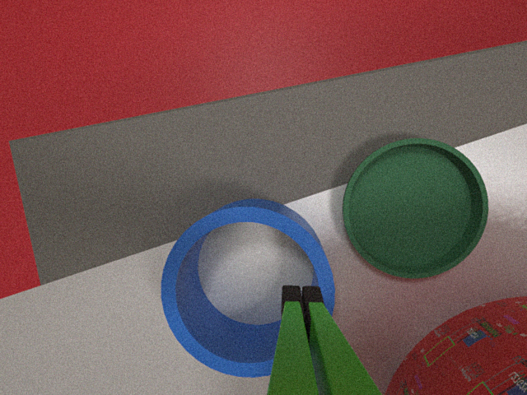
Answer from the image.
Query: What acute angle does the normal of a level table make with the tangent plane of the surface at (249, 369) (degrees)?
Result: 90°
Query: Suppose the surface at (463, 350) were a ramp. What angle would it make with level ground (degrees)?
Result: 79°
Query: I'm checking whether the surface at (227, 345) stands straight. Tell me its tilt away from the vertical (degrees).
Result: 0°
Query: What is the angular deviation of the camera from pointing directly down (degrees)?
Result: 6°
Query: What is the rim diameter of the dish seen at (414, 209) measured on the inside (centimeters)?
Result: 8 cm
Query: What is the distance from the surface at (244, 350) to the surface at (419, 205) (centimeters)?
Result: 14 cm
